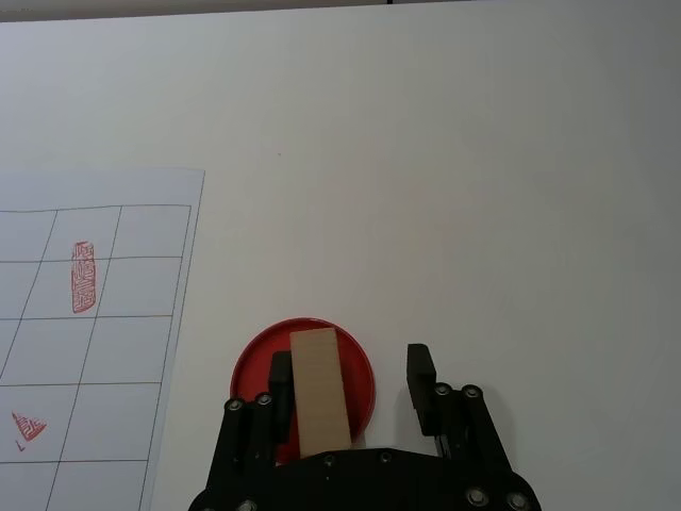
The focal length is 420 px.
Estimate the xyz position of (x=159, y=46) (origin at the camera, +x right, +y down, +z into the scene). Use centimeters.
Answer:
(-13.0, -15.1, 29.8)

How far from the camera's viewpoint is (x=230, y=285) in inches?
9.02

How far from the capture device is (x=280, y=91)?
28.2cm

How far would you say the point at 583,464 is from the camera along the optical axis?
19.0cm

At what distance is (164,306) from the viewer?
0.22m

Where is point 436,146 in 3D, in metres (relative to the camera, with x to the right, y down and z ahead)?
(0.061, -0.069, 0.264)

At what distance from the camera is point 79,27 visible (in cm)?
30.8

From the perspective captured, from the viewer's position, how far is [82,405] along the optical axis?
0.20m

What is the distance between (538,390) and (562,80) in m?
0.21

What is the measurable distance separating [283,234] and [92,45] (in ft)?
0.69

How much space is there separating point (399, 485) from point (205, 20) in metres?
0.33

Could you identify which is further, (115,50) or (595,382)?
(115,50)

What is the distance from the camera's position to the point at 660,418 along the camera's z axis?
19.9 cm

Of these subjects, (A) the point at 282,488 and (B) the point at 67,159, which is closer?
(A) the point at 282,488

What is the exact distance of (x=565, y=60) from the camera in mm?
290

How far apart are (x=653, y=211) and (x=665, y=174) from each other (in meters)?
0.03

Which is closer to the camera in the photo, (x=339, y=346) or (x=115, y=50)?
(x=339, y=346)
